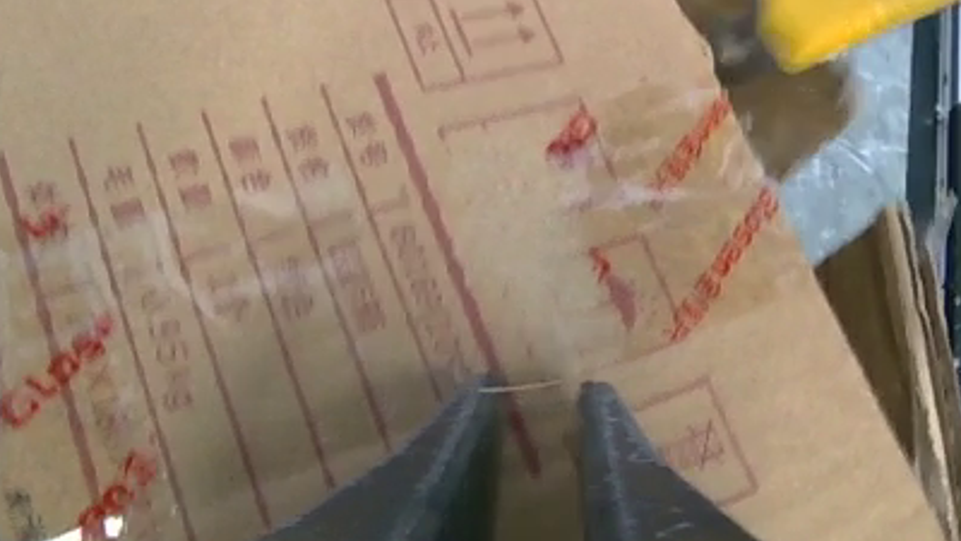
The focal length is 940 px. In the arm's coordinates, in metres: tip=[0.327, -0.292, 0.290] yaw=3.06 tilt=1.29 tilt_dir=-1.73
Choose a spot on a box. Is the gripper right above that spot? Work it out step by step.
Box: at (203, 188)
Spot straight below the gripper: (526, 415)
Offset right in the picture ≈ -0.057 m
Offset up in the picture ≈ 0.032 m
Picture right, in the arm's axes = (cos(yaw), sin(yaw)) = (cos(3.06), sin(3.06)) = (-0.997, 0.082)
Picture up, in the arm's axes = (-sin(yaw), cos(yaw)) = (-0.082, -0.997)
Move = offset right · picture right + offset up · picture up = -0.057 · (-0.997, 0.082) + 0.032 · (-0.082, -0.997) = (0.054, -0.037) m
Goal = tip + move = (0.327, -0.292) + (0.054, -0.037) = (0.381, -0.329) m
Distance to move = √(0.054² + (-0.037)²) = 0.065 m
Lined up (within 0.02 m)? 0.065 ≥ 0.02, so no
